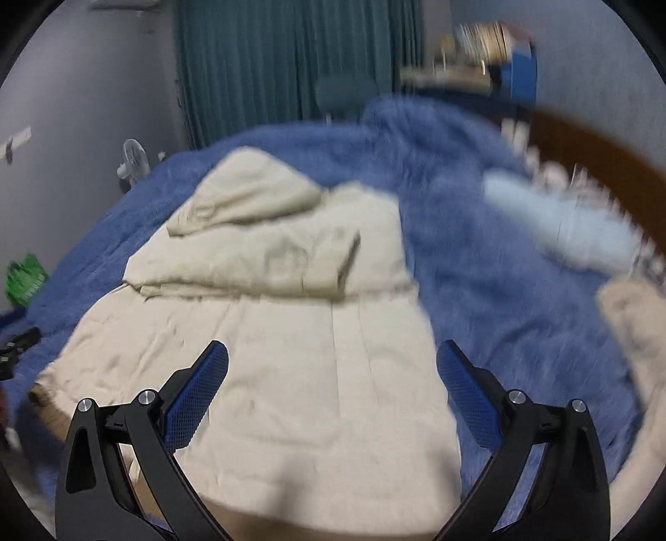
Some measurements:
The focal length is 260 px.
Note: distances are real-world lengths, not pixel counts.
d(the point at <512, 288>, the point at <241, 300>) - 380 mm
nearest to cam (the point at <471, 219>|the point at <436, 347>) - the point at <436, 347>
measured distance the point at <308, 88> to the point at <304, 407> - 2371 mm
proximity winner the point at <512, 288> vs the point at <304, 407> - the point at <304, 407>
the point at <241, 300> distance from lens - 340 mm
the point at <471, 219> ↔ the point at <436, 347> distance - 300 mm
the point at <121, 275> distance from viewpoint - 423 mm
